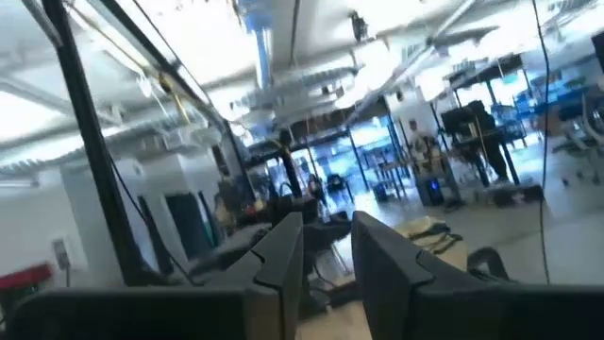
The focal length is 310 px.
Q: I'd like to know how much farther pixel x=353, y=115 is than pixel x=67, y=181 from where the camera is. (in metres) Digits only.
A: 1.49
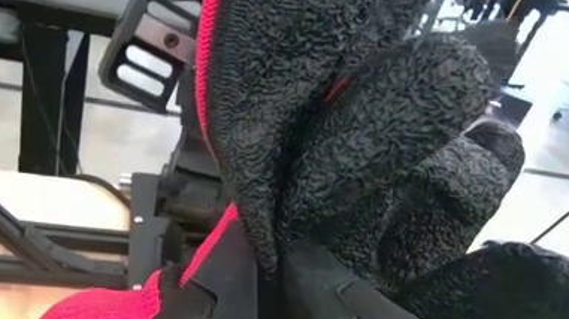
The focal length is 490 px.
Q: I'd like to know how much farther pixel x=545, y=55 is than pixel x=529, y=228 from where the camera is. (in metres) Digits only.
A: 2.40
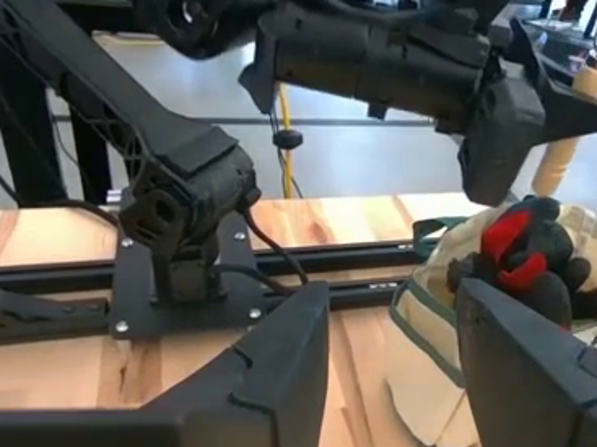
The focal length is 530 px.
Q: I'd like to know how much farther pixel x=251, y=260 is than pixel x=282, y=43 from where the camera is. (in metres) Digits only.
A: 0.23
